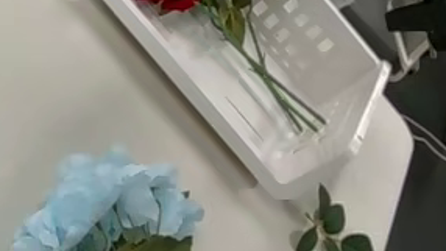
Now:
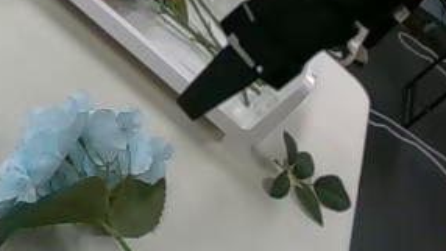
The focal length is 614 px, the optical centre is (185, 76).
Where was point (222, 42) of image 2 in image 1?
[273, 74]
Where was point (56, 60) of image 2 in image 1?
[103, 89]
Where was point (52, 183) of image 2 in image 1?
[79, 247]
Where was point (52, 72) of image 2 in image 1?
[96, 104]
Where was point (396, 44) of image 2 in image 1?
out of view
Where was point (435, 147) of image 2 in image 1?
out of view
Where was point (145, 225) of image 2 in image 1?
out of view
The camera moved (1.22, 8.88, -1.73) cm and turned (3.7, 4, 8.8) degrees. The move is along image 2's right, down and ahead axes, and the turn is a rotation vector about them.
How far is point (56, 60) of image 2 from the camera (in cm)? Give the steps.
Match in image 1: (103, 89)
Lens distortion: small
Corrected for the turn = (103, 89) rotated by (-3.7, -4, -8.8) degrees = (65, 145)
Shift in y = 145 - 60 = 85 px
Pixels from centre = 145 - 76 = 69 px
Depth = (focal length * move down - pixels from centre * move ahead) / shift = (614 * 8.88 - 69 * (-1.73)) / 85 = (5452.32 - (-119.37)) / 85 = 5571.69 / 85 = 65.5 cm
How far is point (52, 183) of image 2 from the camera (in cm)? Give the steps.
Match in image 1: (79, 247)
Lens distortion: small
Corrected for the turn = (79, 247) rotated by (-3.7, -4, -8.8) degrees = (63, 311)
Shift in y = 311 - 183 = 128 px
Pixels from centre = 311 - 76 = 235 px
Depth = (focal length * move down - pixels from centre * move ahead) / shift = (614 * 8.88 - 235 * (-1.73)) / 128 = (5452.32 - (-406.55)) / 128 = 5858.87 / 128 = 45.8 cm
